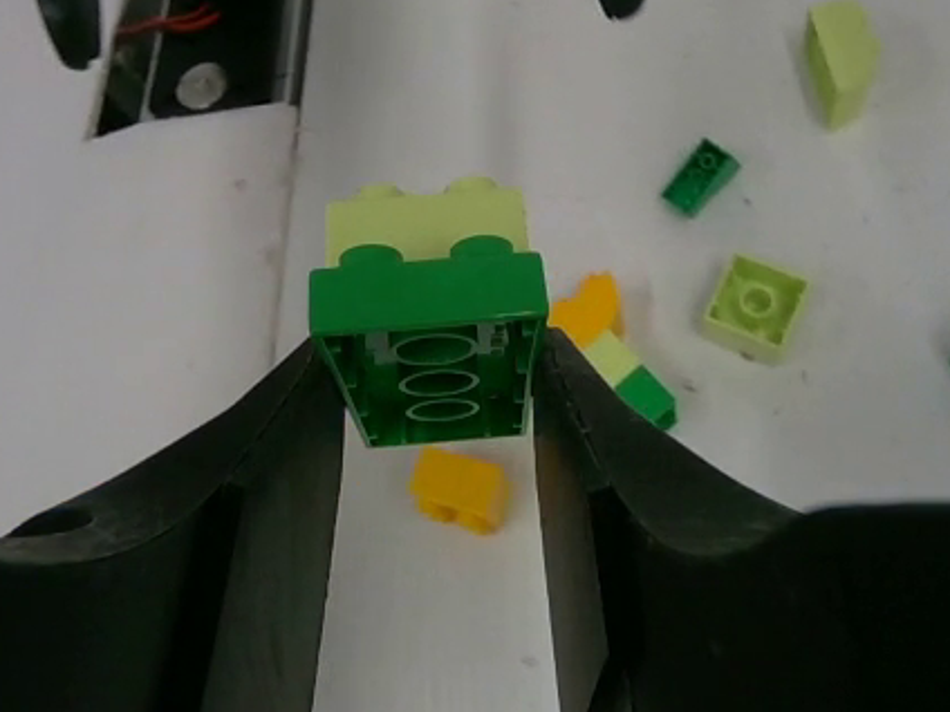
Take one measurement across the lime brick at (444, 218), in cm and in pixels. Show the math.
Actual span ≈ 3.2 cm
Edges: (325, 227), (524, 212)
Span in the image = sqrt((524 - 325)^2 + (227 - 212)^2) = 200 px
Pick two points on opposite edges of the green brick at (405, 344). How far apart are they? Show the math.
Actual span ≈ 3.1 cm
Edges: (319, 351), (542, 333)
Span in the image = sqrt((542 - 319)^2 + (351 - 333)^2) = 224 px
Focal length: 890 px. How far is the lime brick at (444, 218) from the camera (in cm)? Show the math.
Depth = focal length * actual span / span in the image = 890 * 3.2 / 200 = 14.2 cm
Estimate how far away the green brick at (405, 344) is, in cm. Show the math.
Depth = focal length * actual span / span in the image = 890 * 3.1 / 224 = 12.3 cm
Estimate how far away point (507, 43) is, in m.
0.457
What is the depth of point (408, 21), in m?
0.479
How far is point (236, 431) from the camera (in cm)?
10.0
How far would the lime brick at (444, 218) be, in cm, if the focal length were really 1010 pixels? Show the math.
Depth = focal length * actual span / span in the image = 1010 * 3.2 / 200 = 16.2 cm
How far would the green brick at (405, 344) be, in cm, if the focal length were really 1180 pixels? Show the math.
Depth = focal length * actual span / span in the image = 1180 * 3.1 / 224 = 16.3 cm
